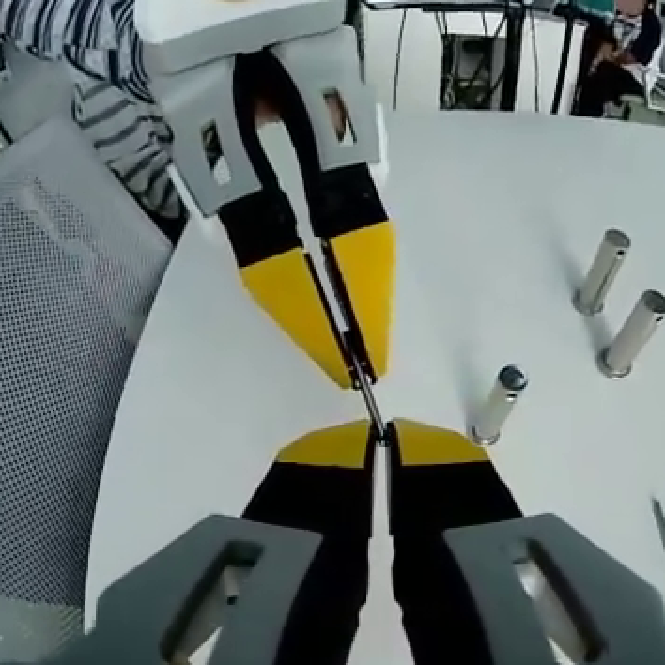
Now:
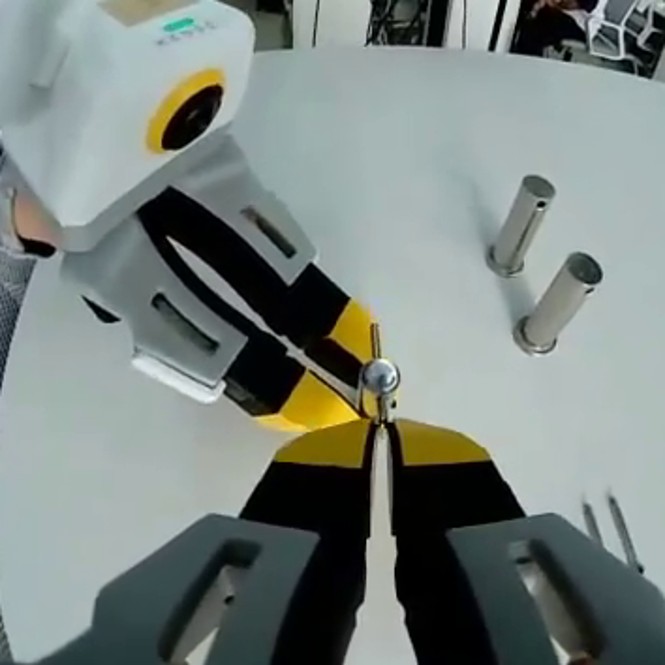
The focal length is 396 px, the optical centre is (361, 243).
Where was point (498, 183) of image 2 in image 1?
[579, 236]
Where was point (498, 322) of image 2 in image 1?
[583, 352]
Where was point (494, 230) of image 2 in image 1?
[580, 277]
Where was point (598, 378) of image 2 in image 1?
out of view
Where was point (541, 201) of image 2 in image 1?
[621, 251]
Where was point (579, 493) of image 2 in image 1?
[649, 493]
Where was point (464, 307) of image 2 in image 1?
[555, 340]
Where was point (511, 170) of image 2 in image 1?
[591, 224]
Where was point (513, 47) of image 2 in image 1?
[576, 105]
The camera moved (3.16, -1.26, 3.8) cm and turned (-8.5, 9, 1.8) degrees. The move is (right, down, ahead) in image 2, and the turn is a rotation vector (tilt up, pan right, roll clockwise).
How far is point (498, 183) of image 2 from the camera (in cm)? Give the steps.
Match in image 1: (579, 236)
Lens distortion: too large to triangulate
Depth ≈ 29.7 cm
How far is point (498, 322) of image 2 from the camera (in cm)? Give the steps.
Match in image 1: (583, 352)
Lens distortion: too large to triangulate
Depth ≈ 21.3 cm
